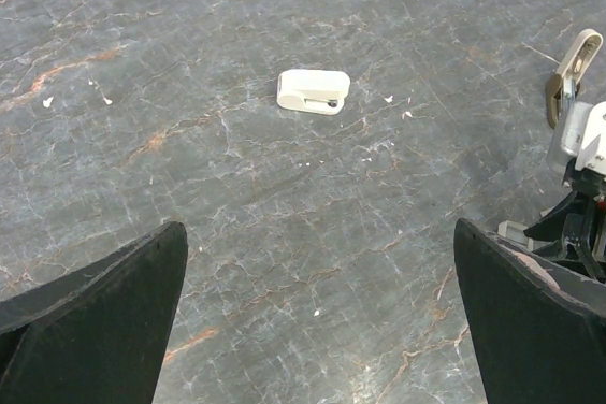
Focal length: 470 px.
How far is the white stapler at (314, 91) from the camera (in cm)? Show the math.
True size ≈ 6.4 cm
Opposite edges: (277, 89), (347, 93)
Apparent size = √((347 - 277)² + (93 - 89)²) = 70 px
Distance = focal length · true size / apparent size = 470 · 6.4 / 70 = 43.0 cm
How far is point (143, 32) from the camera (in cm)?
44.3
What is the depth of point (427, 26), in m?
0.534
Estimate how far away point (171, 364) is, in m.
0.335
